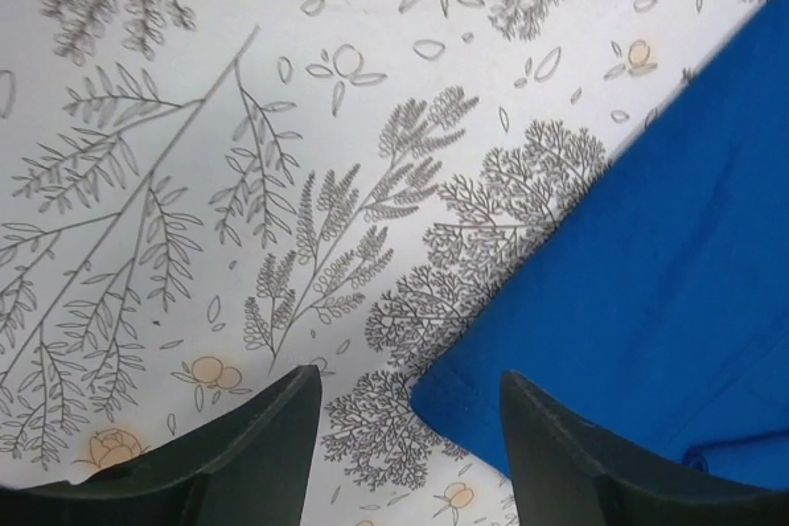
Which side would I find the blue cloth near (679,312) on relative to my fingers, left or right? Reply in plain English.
Compared with the jaws, the blue cloth near (679,312) is off to the right.
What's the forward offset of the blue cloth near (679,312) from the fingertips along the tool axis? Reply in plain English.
In the gripper's forward direction, the gap from the tips to the blue cloth near (679,312) measures 5.4 cm.
